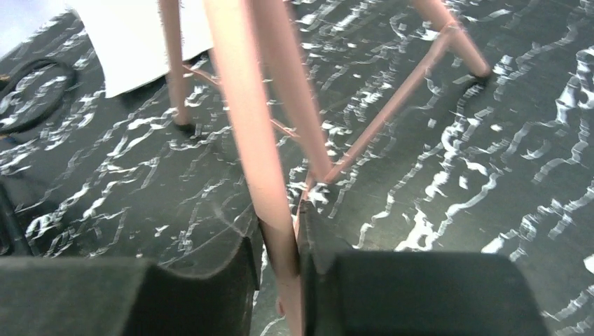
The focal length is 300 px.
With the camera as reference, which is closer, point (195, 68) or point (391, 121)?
point (391, 121)

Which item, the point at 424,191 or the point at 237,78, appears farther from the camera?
the point at 424,191

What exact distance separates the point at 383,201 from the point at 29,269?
28.2 cm

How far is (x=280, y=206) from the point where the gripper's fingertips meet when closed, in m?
0.035

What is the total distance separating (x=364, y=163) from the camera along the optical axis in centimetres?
31.0

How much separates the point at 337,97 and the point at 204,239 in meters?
0.213

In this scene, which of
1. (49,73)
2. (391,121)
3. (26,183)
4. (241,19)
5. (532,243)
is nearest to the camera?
(241,19)

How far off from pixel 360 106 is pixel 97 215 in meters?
0.333

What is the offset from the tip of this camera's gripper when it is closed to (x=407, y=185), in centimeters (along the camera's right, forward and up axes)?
(11.4, 14.3, 0.4)

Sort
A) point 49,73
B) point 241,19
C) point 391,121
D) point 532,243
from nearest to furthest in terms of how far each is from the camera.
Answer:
point 241,19, point 532,243, point 391,121, point 49,73

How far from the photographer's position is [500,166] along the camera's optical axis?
0.280 metres

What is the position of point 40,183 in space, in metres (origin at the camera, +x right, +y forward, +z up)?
(-0.341, 0.398, -0.016)

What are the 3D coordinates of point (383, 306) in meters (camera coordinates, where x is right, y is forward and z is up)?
(0.009, 0.030, -0.014)

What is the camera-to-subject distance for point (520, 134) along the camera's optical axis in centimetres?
28.7

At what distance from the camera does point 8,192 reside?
0.405 m

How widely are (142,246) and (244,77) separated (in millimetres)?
300

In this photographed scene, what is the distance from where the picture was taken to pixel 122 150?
1.276ft

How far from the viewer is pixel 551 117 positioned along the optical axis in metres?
0.288

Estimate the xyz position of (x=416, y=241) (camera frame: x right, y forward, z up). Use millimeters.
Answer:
(106, 271, -63)

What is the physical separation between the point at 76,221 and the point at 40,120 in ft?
0.659

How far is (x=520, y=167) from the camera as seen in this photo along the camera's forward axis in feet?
0.905

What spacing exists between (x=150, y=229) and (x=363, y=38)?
0.337 metres

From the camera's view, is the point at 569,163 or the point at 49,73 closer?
the point at 569,163

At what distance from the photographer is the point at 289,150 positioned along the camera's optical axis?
335 mm

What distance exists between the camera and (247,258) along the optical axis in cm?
9.2

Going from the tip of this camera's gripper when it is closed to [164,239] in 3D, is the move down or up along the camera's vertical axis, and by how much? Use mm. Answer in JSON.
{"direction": "down", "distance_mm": 56}

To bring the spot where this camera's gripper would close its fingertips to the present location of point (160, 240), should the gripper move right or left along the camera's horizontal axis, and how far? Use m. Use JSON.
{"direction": "left", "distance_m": 0.140}
